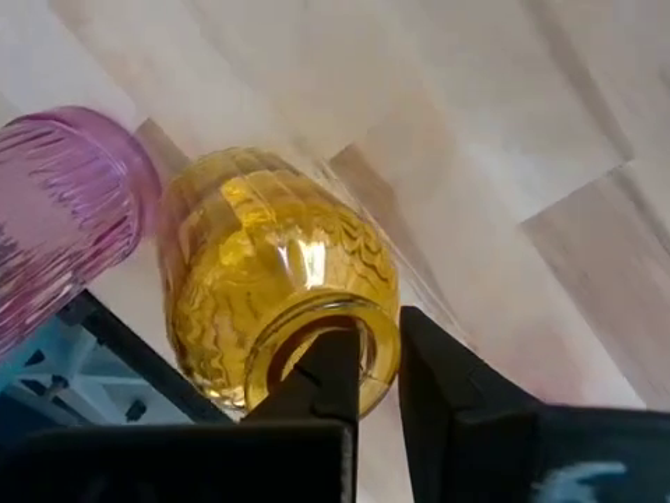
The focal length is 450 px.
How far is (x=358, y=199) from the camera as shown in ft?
0.579

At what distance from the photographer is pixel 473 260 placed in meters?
0.182

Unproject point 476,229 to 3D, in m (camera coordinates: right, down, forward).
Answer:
(0.055, -0.008, 0.176)

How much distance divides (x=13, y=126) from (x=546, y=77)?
18.5 cm

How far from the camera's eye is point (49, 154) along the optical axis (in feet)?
0.493

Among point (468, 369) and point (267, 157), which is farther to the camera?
point (267, 157)

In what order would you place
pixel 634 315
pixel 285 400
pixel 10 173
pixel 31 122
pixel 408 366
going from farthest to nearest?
pixel 634 315, pixel 31 122, pixel 10 173, pixel 408 366, pixel 285 400

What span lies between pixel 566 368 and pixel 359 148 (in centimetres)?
13.5

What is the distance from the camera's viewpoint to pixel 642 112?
0.148 metres

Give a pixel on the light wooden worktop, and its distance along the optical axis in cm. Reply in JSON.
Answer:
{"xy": [518, 126], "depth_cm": 15.5}

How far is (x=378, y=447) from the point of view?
24.6 cm

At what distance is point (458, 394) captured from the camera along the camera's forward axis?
2.63 inches

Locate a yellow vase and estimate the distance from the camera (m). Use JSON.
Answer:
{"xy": [274, 302], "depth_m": 0.100}

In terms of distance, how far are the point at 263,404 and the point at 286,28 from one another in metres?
0.130

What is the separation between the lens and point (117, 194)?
168 millimetres

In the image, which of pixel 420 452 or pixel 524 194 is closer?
pixel 420 452

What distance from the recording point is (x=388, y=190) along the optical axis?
0.173 m

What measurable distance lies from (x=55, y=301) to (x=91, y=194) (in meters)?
0.038

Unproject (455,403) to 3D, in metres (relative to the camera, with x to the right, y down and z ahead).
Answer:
(0.017, 0.022, 0.065)
